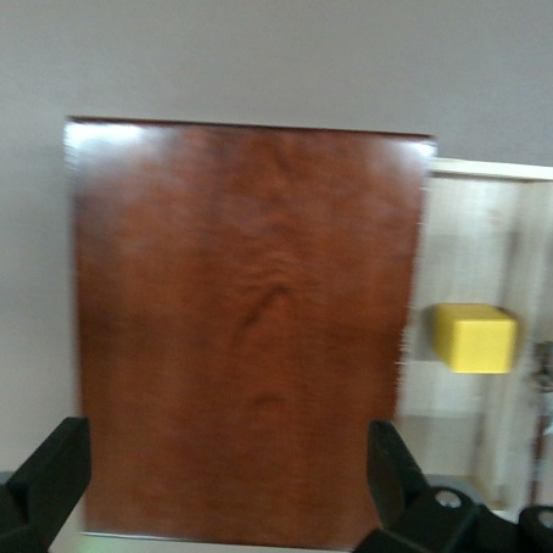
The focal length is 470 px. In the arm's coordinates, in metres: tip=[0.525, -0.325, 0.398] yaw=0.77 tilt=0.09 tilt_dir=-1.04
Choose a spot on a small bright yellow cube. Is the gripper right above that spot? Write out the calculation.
Small bright yellow cube: pixel (475, 336)
Spot straight below the gripper: (250, 304)
Offset right in the image ≈ 0.191 m
Offset up in the image ≈ -0.043 m
Image right, in the arm's axes = (cos(yaw), sin(yaw)) = (cos(0.77), sin(0.77)) = (0.718, 0.696)
Image up, in the arm's axes = (-sin(yaw), cos(yaw)) = (-0.696, 0.718)
Move = offset right · image right + offset up · image up = 0.191 · (0.718, 0.696) + (-0.043) · (-0.696, 0.718) = (0.167, 0.102) m
Goal = tip + move = (0.525, -0.325) + (0.167, 0.102) = (0.692, -0.223) m
Distance to move = √(0.167² + 0.102²) = 0.196 m
Lined up (within 0.02 m)? 0.196 ≥ 0.02, so no
